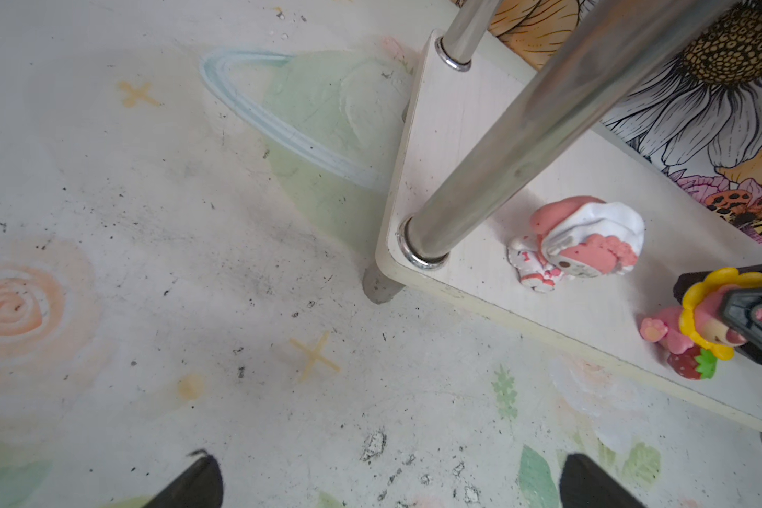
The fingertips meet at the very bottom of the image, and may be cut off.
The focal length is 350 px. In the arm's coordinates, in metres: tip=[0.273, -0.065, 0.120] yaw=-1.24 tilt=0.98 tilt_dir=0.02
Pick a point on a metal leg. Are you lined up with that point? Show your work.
Metal leg: pixel (656, 11)
Spot straight below the gripper: (302, 471)
Error right in the picture: about 0.028 m
Error up in the picture: about 0.089 m
Picture right, in the arm's axes = (cos(yaw), sin(yaw)) = (cos(-1.24), sin(-1.24)) = (0.325, -0.946)
Picture up, in the arm's axes = (-sin(yaw), cos(yaw)) = (0.946, 0.325)
Move = error right * picture right + error up * picture up = 0.028 * (0.325, -0.946) + 0.089 * (0.946, 0.325) = (0.093, 0.002) m
Target = tip + move = (0.273, -0.065) + (0.093, 0.002) = (0.366, -0.063) m
Distance to move = sqrt(0.093^2 + 0.002^2) = 0.093 m
Lined up (within 0.02 m)? 0.093 >= 0.02, so no
